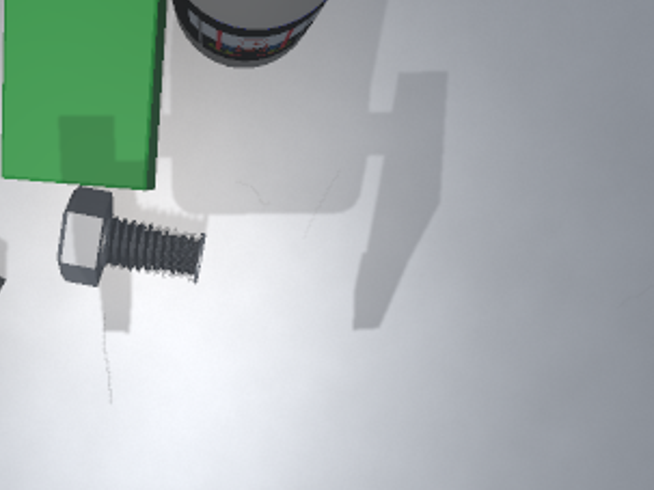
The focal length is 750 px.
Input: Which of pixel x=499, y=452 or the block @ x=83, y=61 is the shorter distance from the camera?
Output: The block @ x=83, y=61.
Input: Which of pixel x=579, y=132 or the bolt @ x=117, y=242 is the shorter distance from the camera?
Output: The bolt @ x=117, y=242.
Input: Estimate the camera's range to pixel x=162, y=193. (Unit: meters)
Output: 0.235 meters.
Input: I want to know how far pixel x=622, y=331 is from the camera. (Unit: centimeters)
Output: 26.2 centimeters.
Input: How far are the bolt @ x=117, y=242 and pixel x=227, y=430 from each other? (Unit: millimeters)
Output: 74 millimeters.
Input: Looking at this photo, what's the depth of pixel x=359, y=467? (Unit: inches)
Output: 9.9 inches.
